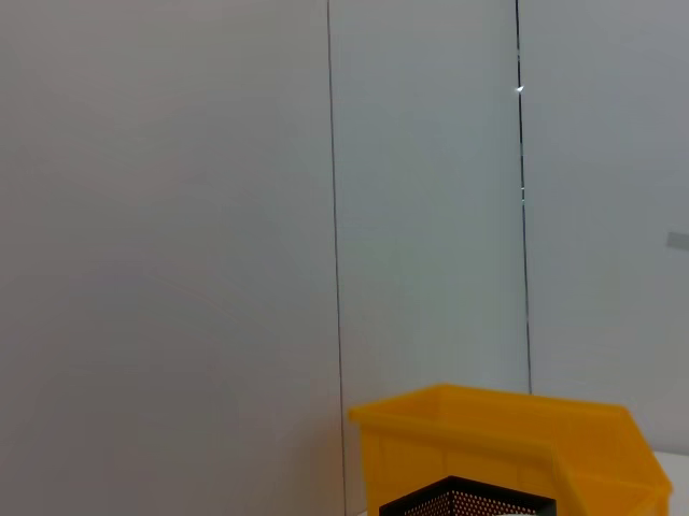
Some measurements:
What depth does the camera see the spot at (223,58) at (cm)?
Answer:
54.0cm
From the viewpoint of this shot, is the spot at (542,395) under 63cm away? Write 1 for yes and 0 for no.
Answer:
0
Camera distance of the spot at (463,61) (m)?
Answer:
0.832m
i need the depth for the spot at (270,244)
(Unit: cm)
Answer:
57.4cm
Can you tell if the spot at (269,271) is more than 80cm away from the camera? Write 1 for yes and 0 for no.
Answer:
0
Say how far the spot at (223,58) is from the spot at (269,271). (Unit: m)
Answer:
0.181m
